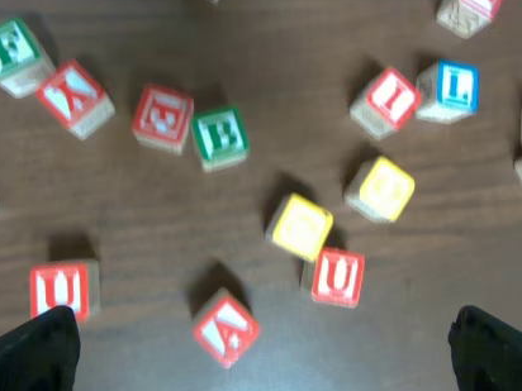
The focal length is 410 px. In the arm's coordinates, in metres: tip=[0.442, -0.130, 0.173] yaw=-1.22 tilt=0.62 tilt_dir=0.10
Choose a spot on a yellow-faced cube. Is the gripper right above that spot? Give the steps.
Yellow-faced cube: pixel (299, 228)
Spot straight below the gripper: (212, 273)
Gap right in the picture ≈ 0.050 m
Gap up in the picture ≈ 0.030 m
Picture right, in the arm's axes = (cos(yaw), sin(yaw)) = (cos(-1.22), sin(-1.22)) = (0.344, -0.939)
Picture up, in the arm's axes = (-sin(yaw), cos(yaw)) = (0.939, 0.344)
Move = gap right × picture right + gap up × picture up = 0.050 × (0.344, -0.939) + 0.030 × (0.939, 0.344) = (0.045, -0.037) m
Target = tip + move = (0.442, -0.130) + (0.045, -0.037) = (0.487, -0.167) m
Distance to move = √(0.045² + (-0.037)²) = 0.058 m
Lined up (within 0.02 m)? 0.058 ≥ 0.02, so no
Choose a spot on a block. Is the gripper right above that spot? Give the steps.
Block: pixel (14, 58)
Spot straight below the gripper: (212, 273)
Gap right in the picture ≈ -0.119 m
Gap up in the picture ≈ 0.126 m
Picture right, in the arm's axes = (cos(yaw), sin(yaw)) = (cos(-1.22), sin(-1.22)) = (0.344, -0.939)
Picture up, in the arm's axes = (-sin(yaw), cos(yaw)) = (0.939, 0.344)
Move = gap right × picture right + gap up × picture up = -0.119 × (0.344, -0.939) + 0.126 × (0.939, 0.344) = (0.077, 0.155) m
Target = tip + move = (0.442, -0.130) + (0.077, 0.155) = (0.519, 0.025) m
Distance to move = √(0.077² + 0.155²) = 0.173 m
Lined up (within 0.02 m)? 0.173 ≥ 0.02, so no
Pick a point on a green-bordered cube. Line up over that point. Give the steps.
Green-bordered cube: pixel (221, 134)
Spot straight below the gripper: (212, 273)
Gap right in the picture ≈ 0.002 m
Gap up in the picture ≈ 0.086 m
Picture right, in the arm's axes = (cos(yaw), sin(yaw)) = (cos(-1.22), sin(-1.22)) = (0.344, -0.939)
Picture up, in the arm's axes = (-sin(yaw), cos(yaw)) = (0.939, 0.344)
Move = gap right × picture right + gap up × picture up = 0.002 × (0.344, -0.939) + 0.086 × (0.939, 0.344) = (0.081, 0.028) m
Target = tip + move = (0.442, -0.130) + (0.081, 0.028) = (0.523, -0.102) m
Distance to move = √(0.081² + 0.028²) = 0.086 m
Lined up before the move (within 0.02 m)? 0.086 ≥ 0.02, so no
